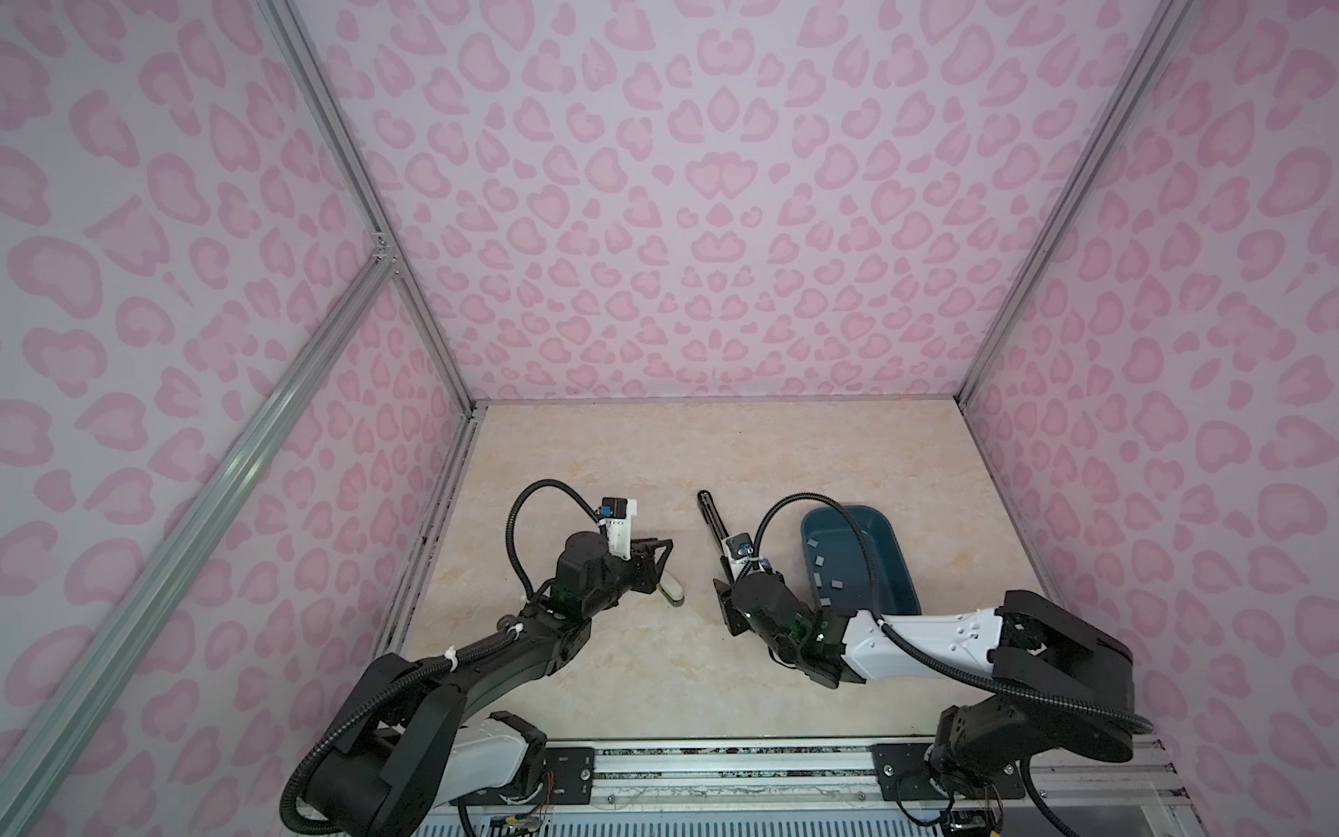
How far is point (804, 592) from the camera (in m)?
0.932
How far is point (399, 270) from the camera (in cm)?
96.8
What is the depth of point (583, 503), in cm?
75.0
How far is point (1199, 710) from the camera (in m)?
0.714
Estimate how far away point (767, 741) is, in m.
0.785
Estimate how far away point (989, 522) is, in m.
1.026
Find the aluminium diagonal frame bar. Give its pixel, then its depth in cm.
(176, 556), 54.3 cm
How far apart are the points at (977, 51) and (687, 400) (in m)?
0.796
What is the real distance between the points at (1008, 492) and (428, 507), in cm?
123.1
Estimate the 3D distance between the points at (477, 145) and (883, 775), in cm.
114.8
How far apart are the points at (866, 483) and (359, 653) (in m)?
0.991
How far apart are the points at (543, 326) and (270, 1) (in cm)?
58.8
